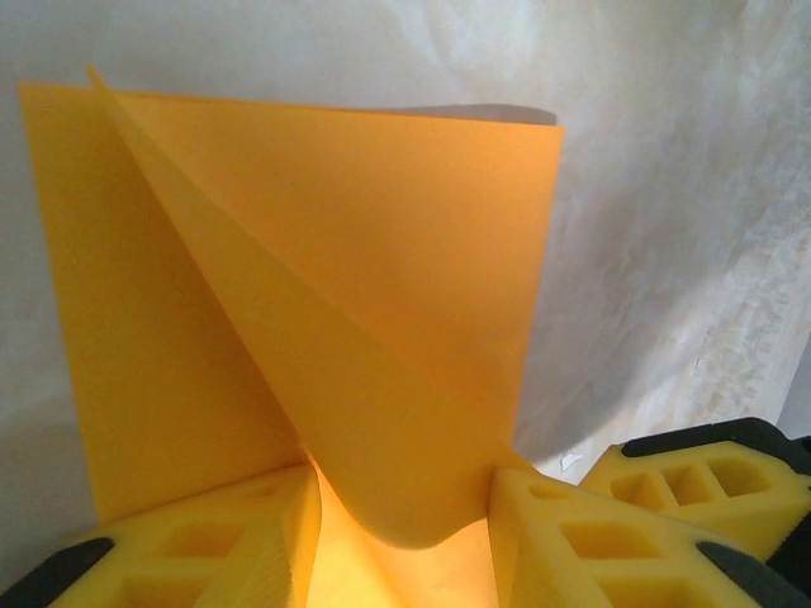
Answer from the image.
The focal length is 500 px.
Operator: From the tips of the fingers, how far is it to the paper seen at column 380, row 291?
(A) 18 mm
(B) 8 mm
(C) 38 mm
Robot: C
